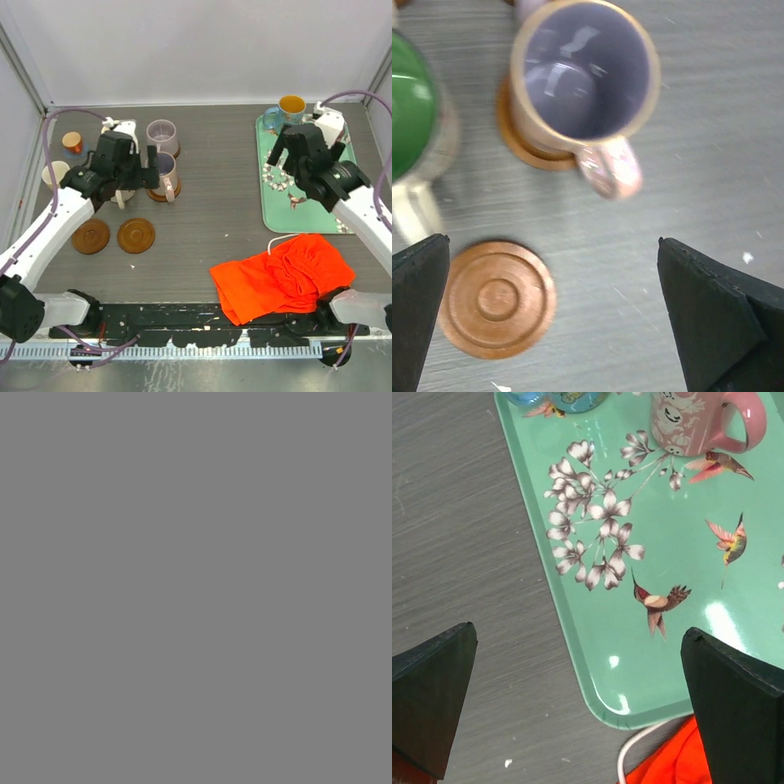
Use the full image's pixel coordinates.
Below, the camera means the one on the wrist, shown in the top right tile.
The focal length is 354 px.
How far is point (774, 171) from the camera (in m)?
0.367
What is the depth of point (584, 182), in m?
0.337
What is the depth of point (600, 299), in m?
0.346
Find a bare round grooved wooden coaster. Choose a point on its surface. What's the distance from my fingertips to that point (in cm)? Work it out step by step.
Where the fingertips would meet: at (552, 240), depth ~ 14.9 cm
Bare round grooved wooden coaster: at (497, 299), depth ~ 32.5 cm
Ahead = object depth - fingertip depth = 32.5 - 14.9 = 17.6 cm
Right of the fingertips ~ -5.3 cm
Down from the fingertips ~ 7.5 cm
Straight-line distance = sqrt(ahead**2 + right**2 + down**2) = sqrt(17.6**2 + (-5.3)**2 + 7.5**2) = 19.9 cm
